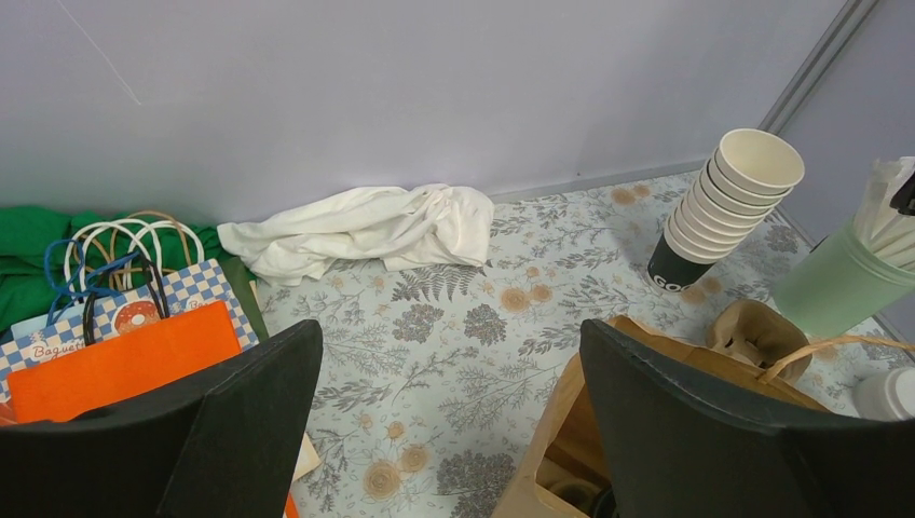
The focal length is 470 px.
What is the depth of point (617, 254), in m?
0.716
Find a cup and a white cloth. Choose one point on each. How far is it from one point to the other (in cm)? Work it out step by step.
Cup: at (758, 159), depth ≈ 51.7 cm
White cloth: at (421, 227), depth ≈ 65.2 cm
Difference in the image plane ≈ 39.5 cm
Depth difference = 65.2 − 51.7 = 13.5 cm
Straight-line distance = √(difference in the image plane² + depth difference²) = √(39.5² + 13.5²) = 41.7 cm
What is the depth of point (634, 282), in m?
0.686
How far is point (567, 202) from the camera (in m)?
0.776
